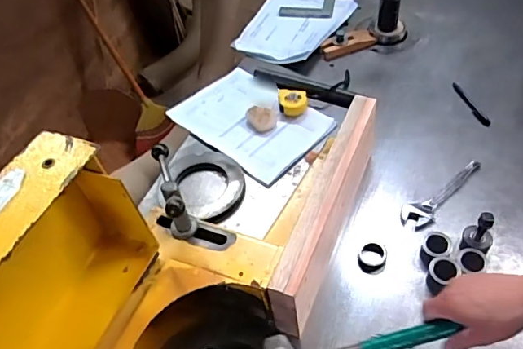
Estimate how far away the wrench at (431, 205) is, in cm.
83.5
